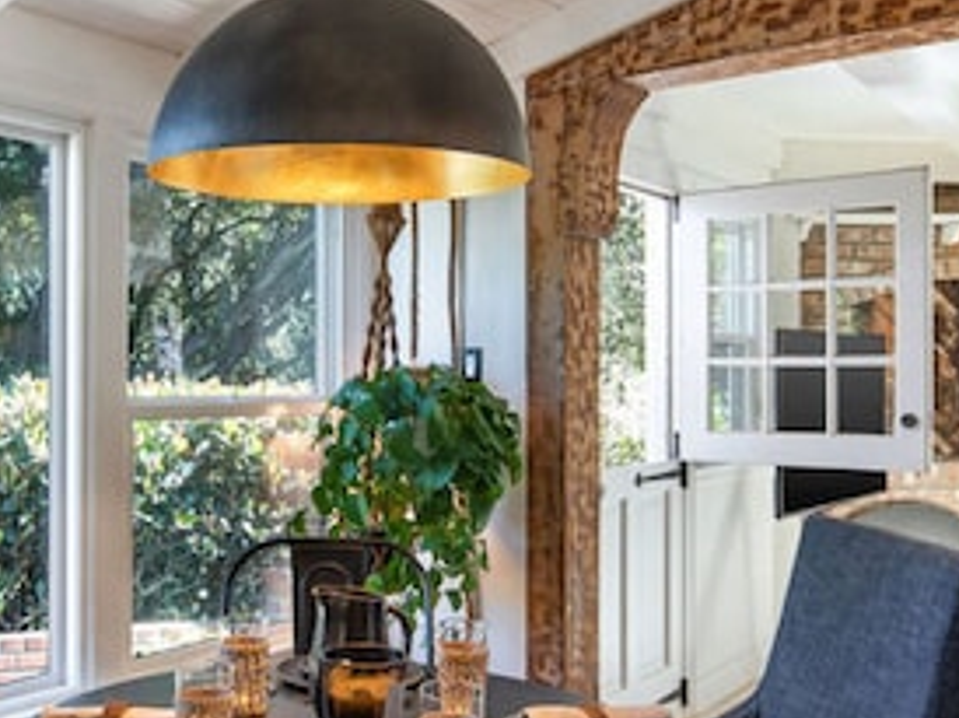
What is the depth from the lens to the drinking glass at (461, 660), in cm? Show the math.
Edge pixels: (461, 615), (461, 716)
Real size across the view ~ 16.3 cm
Apparent size = 716 - 615 = 101 px
Focal length ~ 1200 px
Distance = focal length * real size / apparent size = 1200 * 16.3 / 101 = 193.7 cm
